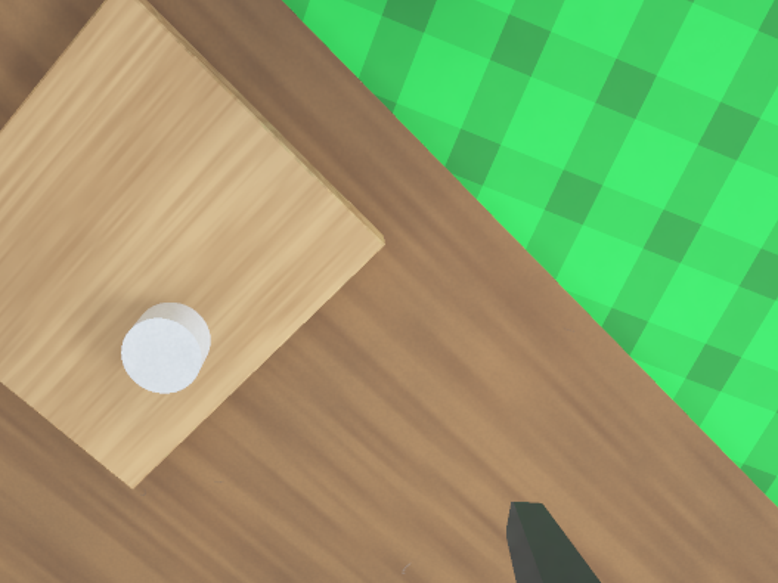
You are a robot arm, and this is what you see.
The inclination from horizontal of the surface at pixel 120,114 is 0 degrees.
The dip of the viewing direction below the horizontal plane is 74 degrees.
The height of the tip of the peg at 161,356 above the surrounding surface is 1 cm.
